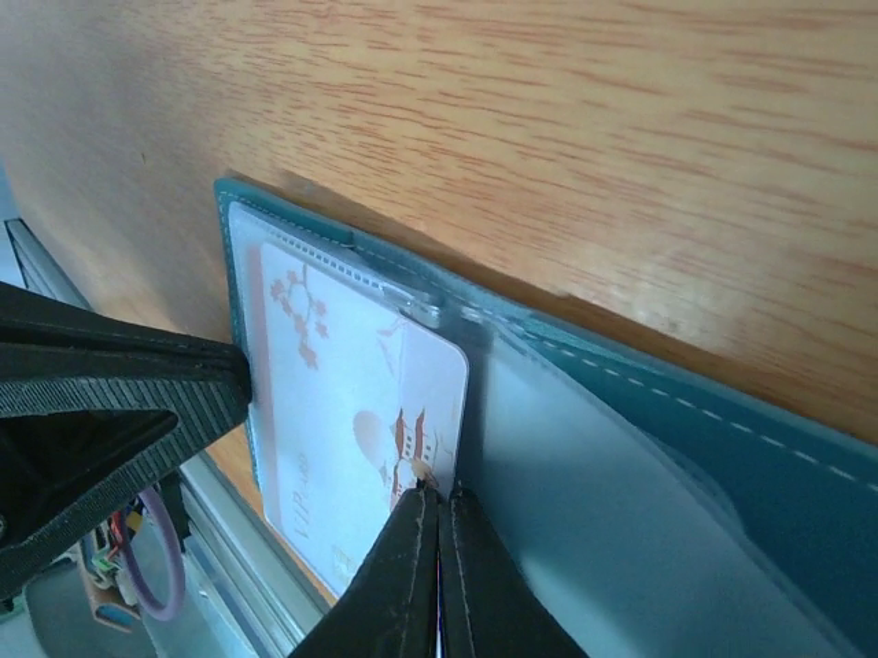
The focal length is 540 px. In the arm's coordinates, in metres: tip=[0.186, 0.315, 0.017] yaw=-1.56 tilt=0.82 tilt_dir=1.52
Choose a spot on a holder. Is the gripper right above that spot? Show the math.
Holder: pixel (768, 479)
Going straight down, the gripper lands at: (469, 495)
Error right in the image: about 0.045 m
Error up in the image: about 0.032 m
Image right, in the arm's axes = (cos(yaw), sin(yaw)) = (cos(-1.56), sin(-1.56)) = (0.011, -1.000)
Image up, in the arm's axes = (-sin(yaw), cos(yaw)) = (1.000, 0.011)
Move = error right * image right + error up * image up = 0.045 * (0.011, -1.000) + 0.032 * (1.000, 0.011) = (0.032, -0.045) m
Goal = tip + move = (0.186, 0.315) + (0.032, -0.045) = (0.218, 0.270) m
Distance to move = sqrt(0.032^2 + (-0.045)^2) = 0.055 m
Lined up (within 0.02 m)? 0.055 >= 0.02, so no
